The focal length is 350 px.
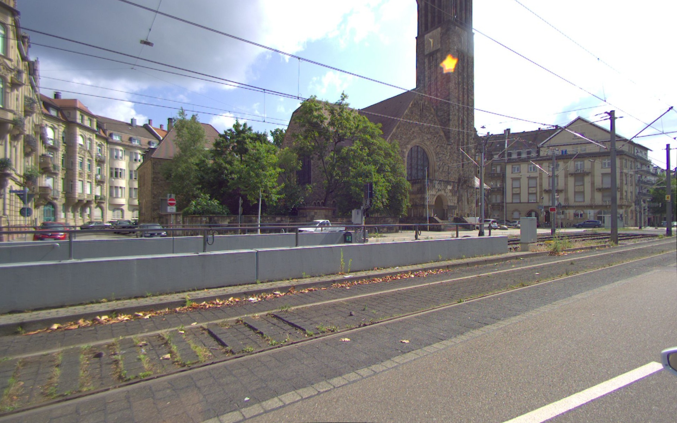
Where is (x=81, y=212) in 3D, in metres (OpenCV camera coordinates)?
(-44.93, -0.20, 60.07)

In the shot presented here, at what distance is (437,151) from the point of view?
179 ft

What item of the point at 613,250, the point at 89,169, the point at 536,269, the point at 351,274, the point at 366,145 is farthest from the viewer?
the point at 89,169

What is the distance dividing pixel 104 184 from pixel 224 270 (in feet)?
242

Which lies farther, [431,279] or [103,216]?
[103,216]

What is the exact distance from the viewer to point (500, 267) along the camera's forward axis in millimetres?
9893

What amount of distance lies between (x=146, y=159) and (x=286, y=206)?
26.2 meters

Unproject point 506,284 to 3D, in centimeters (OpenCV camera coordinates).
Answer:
(348, 144, 731)

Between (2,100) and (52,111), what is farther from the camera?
(52,111)

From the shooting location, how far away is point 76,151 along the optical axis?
186ft

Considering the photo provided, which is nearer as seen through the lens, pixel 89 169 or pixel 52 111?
pixel 52 111

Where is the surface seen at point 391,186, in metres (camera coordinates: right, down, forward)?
(5.57, -2.97, 38.62)

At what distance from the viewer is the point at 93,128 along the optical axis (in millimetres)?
60551

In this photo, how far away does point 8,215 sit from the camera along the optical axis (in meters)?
27.7

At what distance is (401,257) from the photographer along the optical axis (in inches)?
379

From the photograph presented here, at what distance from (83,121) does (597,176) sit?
103 m

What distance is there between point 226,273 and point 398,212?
34.5 metres

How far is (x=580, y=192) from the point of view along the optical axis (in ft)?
260

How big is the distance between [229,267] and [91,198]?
6820 cm

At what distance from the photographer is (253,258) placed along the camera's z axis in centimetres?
699

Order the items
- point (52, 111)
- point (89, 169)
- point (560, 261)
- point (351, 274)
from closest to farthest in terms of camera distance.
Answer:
point (351, 274)
point (560, 261)
point (52, 111)
point (89, 169)

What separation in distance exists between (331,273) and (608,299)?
5333mm

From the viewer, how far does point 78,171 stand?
2256 inches
